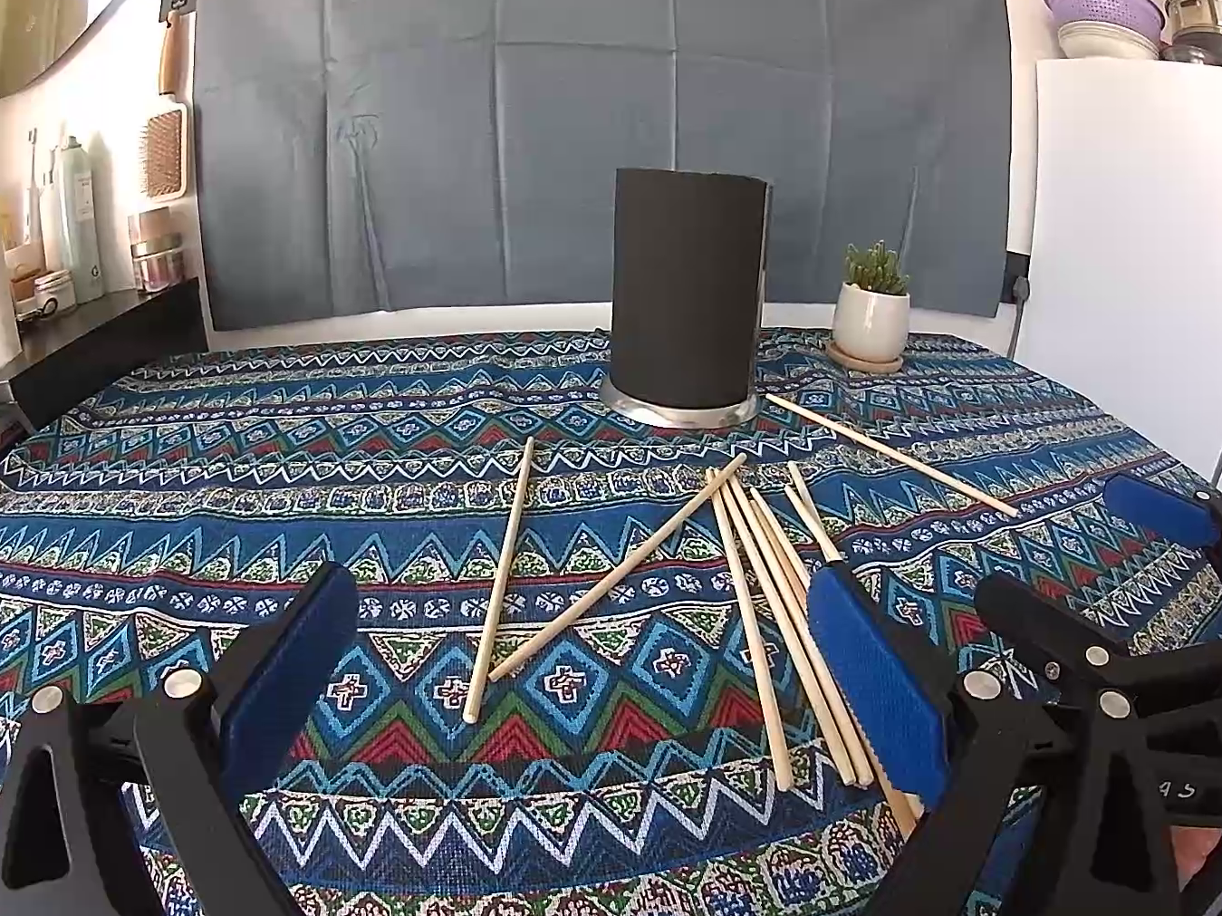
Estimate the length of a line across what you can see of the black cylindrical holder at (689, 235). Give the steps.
Real span ≈ 9.8 cm
Edges: (613, 295), (761, 304)
Apparent span = √((761 - 613)² + (304 - 295)²) = 148 px
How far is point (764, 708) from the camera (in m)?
0.16
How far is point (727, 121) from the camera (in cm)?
58.4
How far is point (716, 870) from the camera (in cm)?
10.7
